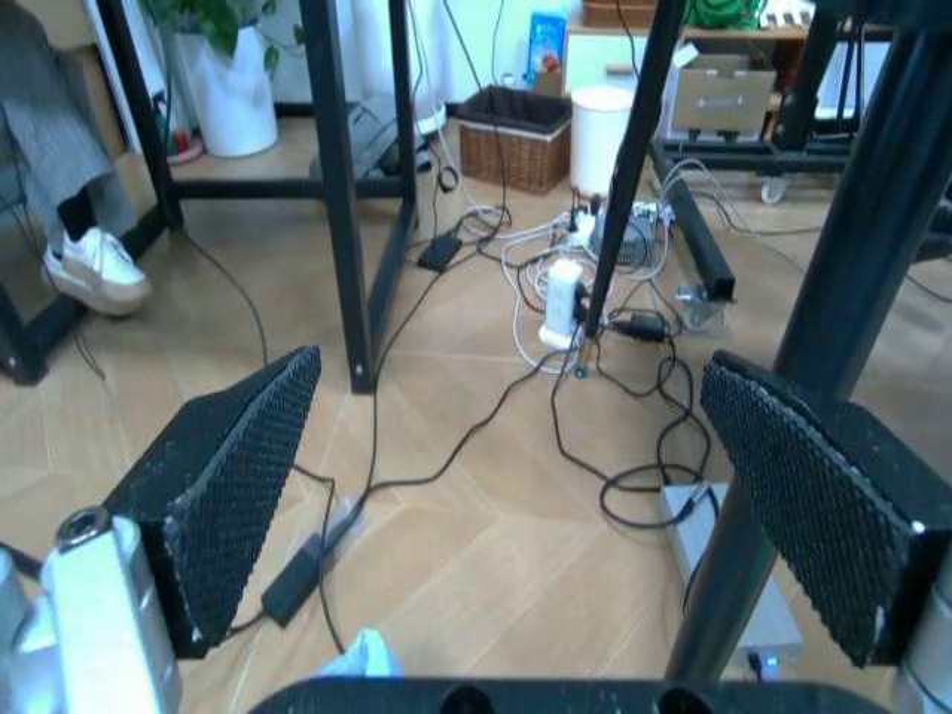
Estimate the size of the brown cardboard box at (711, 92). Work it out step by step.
True size: about 35.4 cm
Opposite edges: (677, 91), (769, 95)
Size in pixels = sqrt((769 - 677)^2 + (95 - 91)^2) = 92 px
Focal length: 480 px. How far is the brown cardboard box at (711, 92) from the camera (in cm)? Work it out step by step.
Distance from the camera = focal length * true size / size in pixels = 480 * 35.4 / 92 = 184.7 cm
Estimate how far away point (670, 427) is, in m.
1.097
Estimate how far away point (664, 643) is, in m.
0.781
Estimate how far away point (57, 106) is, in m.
1.076
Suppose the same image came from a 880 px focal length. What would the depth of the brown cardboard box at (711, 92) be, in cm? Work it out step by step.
Distance from the camera = focal length * true size / size in pixels = 880 * 35.4 / 92 = 338.6 cm
